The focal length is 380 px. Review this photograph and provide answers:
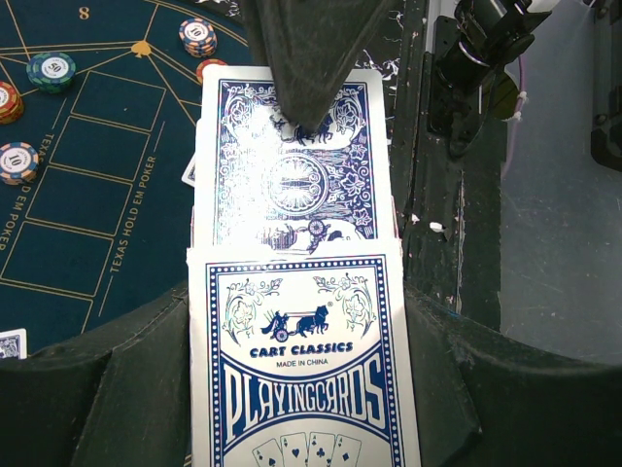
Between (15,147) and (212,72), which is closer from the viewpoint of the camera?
(212,72)

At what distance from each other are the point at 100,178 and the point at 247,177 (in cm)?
34.5

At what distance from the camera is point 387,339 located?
11.1 centimetres

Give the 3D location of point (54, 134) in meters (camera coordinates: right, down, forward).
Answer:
(-0.269, -0.110, 0.407)

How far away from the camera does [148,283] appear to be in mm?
382

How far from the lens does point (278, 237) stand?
119 millimetres

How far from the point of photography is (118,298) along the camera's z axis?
37.3 cm

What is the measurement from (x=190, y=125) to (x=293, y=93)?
0.355m

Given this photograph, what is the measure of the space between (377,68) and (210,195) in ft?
1.534

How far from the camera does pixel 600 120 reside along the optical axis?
54.2cm

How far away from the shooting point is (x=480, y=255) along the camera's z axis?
0.463 m

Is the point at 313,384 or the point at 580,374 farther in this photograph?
the point at 313,384

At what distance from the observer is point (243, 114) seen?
0.129m

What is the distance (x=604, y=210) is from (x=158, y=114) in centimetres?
59.7

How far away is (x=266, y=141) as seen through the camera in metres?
0.127

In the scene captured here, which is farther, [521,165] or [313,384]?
[521,165]

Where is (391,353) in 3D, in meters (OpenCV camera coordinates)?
(0.025, 0.034, 0.111)
